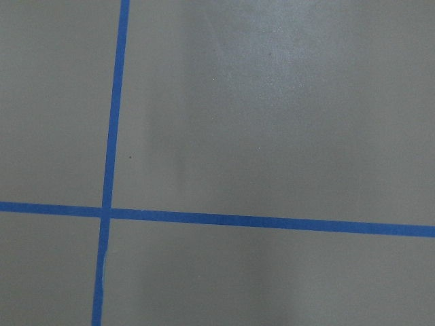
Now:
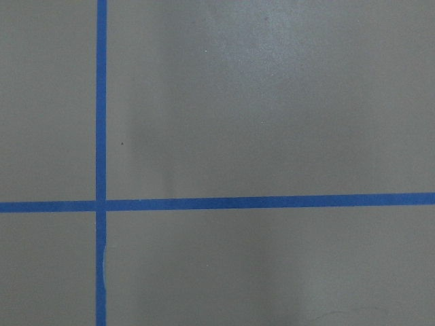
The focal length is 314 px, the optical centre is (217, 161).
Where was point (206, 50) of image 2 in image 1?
[216, 73]
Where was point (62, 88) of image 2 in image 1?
[79, 99]
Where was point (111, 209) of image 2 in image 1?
[115, 217]
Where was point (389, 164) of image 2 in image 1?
[383, 195]
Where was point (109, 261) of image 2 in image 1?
[108, 266]
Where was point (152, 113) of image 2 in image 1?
[161, 129]
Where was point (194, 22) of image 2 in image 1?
[206, 47]
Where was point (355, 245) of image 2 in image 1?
[344, 270]
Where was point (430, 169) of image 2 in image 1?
[422, 203]
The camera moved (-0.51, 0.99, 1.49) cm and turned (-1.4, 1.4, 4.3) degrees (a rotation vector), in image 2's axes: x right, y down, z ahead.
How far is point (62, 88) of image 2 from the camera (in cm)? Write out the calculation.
Same point in image 1: (79, 99)
Lens distortion: small
With the camera's turn undone = (79, 99) rotated by (1.4, -1.4, -4.3) degrees = (64, 101)
Parallax in y = 101 - 88 = 13 px
Pixels from centre = 101 - 161 = -60 px
Depth = (focal length × move down - pixels from centre × move ahead) / parallax = (314 × 0.99 - (-60) × 1.49) / 13 = (310.86 - (-89.4)) / 13 = 400.26 / 13 = 30.8 cm
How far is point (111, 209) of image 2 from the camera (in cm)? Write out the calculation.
Same point in image 1: (115, 217)
Lens distortion: small
With the camera's turn undone = (115, 217) rotated by (1.4, -1.4, -4.3) degrees = (111, 217)
Parallax in y = 217 - 209 = 8 px, too small to triangulate
Estimated depth ≈ 29.2 cm
